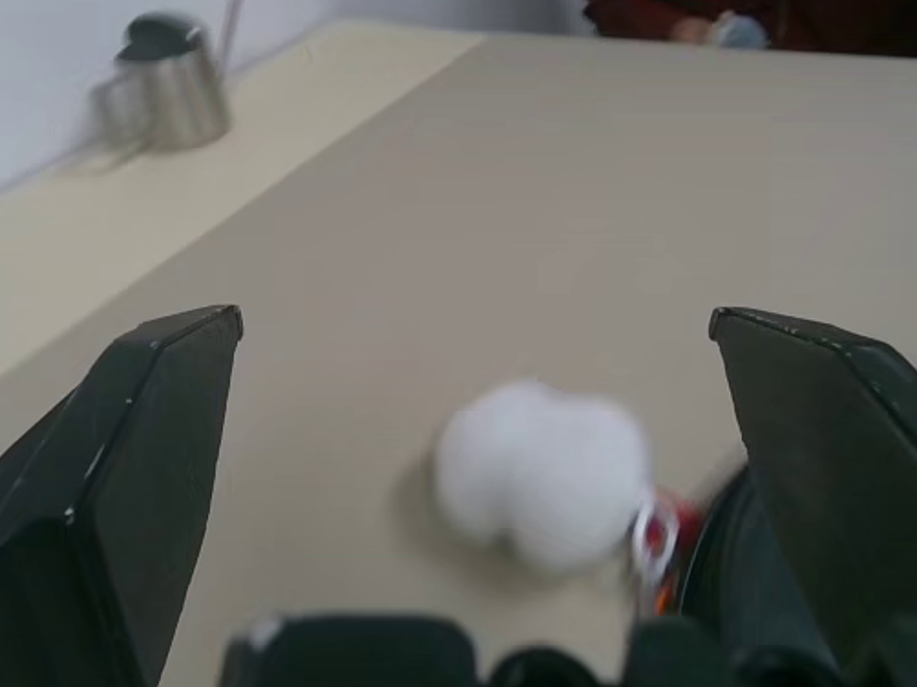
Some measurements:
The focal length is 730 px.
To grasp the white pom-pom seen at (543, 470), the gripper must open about 66 mm.
